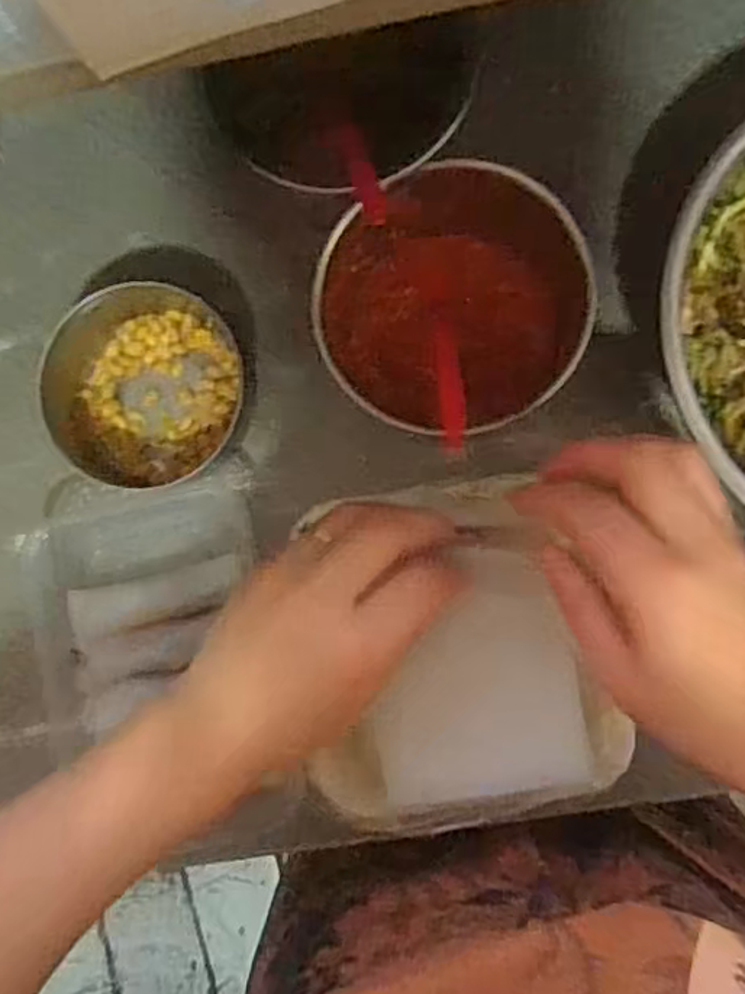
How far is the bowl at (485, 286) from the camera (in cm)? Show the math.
Endpoints: (312, 297), (595, 297)
Physical span: about 12.9 cm
Span in the image = 595 - 312 = 283 px
Focal length: about 850 px
Distance from the camera = focal length * physical span / span in the image = 850 * 12.9 / 283 = 38.7 cm
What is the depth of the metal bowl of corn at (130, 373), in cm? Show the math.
Endpoints: (38, 385), (247, 385)
Physical span: about 10.6 cm
Span in the image = 247 - 38 = 209 px
Distance from the camera = focal length * physical span / span in the image = 850 * 10.6 / 209 = 43.1 cm
